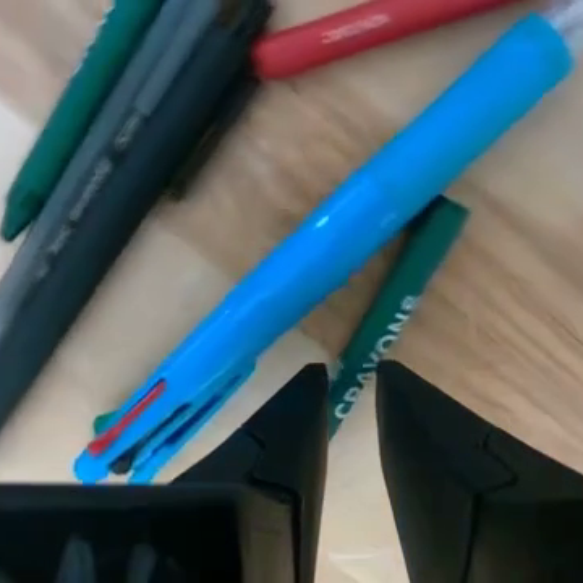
- Work out how far the gripper fingertips are from the green marker at [397, 316]. Give it in meters.
- 0.017 m
- Work out how far the gripper fingertips are from the grey pen at [76, 211]. Give it in meters.
- 0.070 m
- Work out how far the gripper fingertips are from the light blue pen at [350, 243]. Give it in meters.
- 0.031 m
